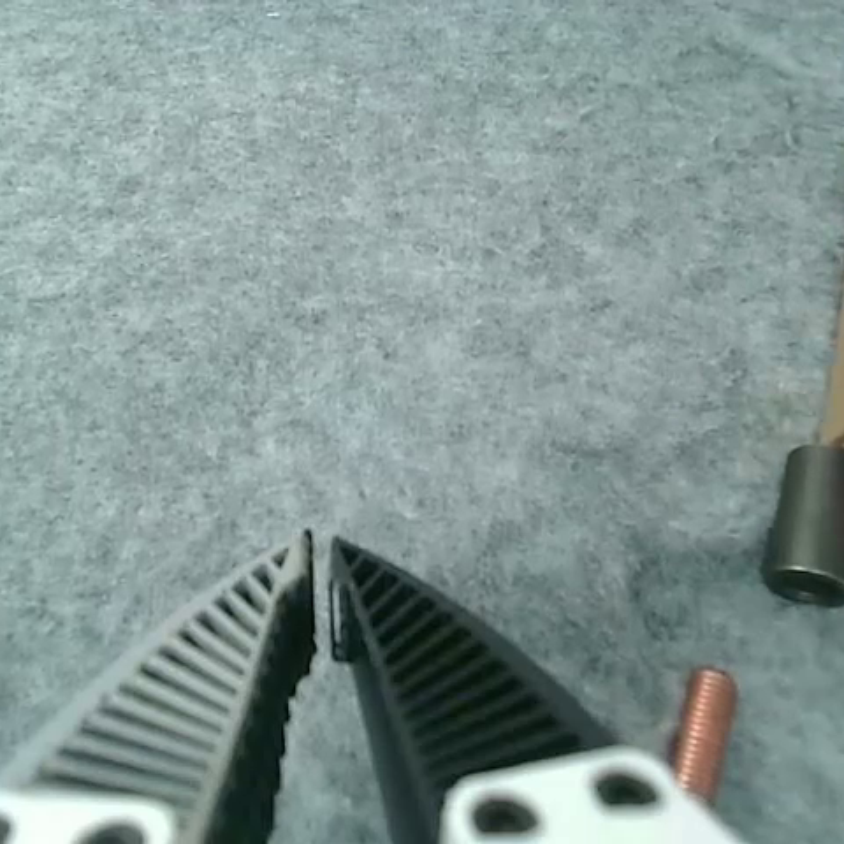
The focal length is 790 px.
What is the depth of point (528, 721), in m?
0.089
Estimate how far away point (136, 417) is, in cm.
20.3
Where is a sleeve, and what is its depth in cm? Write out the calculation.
Location: (818, 523)
Opposite edges: (805, 602), (828, 447)
Span in pixels = √((828 − 805)² + (602 − 447)²) = 157 px
True span ≈ 3.6 cm
Distance from the camera = focal length × true span ÷ span in pixels = 790 × 3.6 ÷ 157 = 18.1 cm
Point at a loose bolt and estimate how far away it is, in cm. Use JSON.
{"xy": [704, 732], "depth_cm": 16.2}
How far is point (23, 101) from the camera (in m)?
0.253
